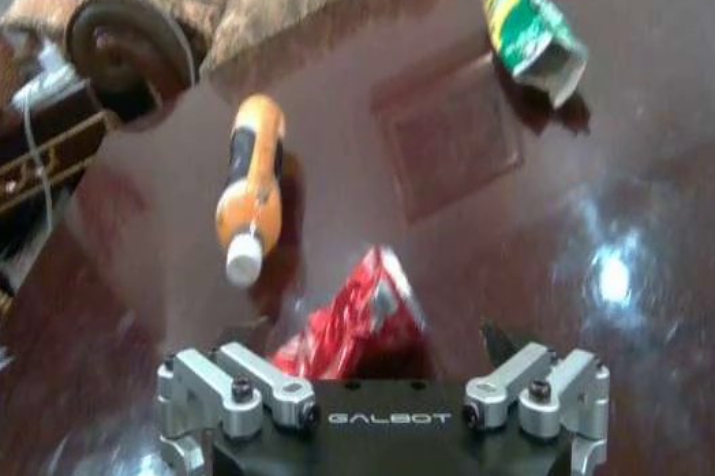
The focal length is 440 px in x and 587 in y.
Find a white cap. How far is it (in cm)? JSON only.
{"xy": [246, 248], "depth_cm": 38.1}
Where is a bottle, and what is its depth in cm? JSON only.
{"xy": [249, 205], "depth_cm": 40.1}
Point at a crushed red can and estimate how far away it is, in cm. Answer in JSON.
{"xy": [373, 319], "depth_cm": 28.1}
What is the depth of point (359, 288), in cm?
29.8
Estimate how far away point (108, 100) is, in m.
1.318
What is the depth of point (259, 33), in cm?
121.5
